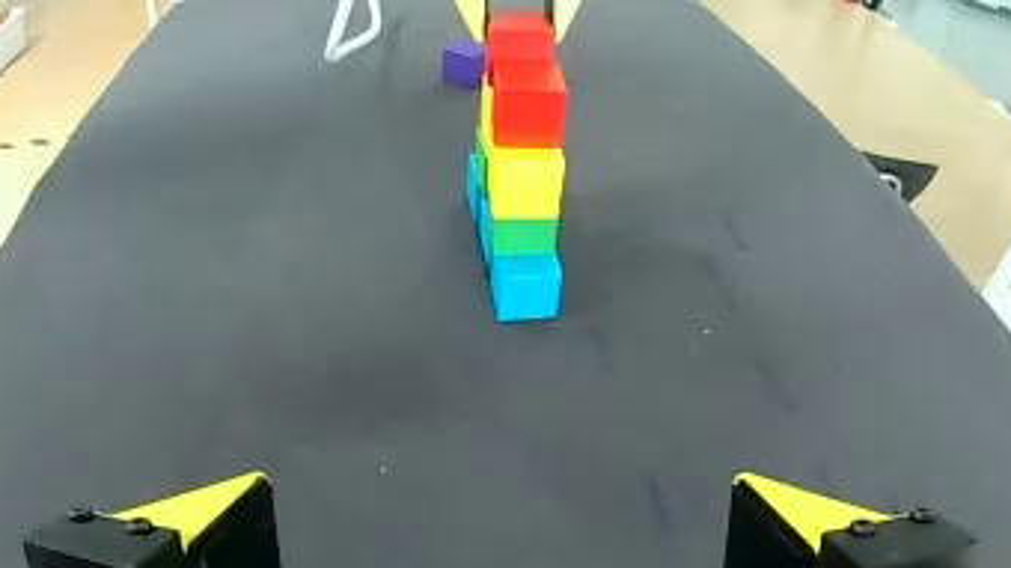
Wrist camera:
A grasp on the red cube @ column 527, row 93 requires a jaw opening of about 3.1 cm.
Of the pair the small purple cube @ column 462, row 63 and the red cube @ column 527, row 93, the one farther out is the small purple cube.
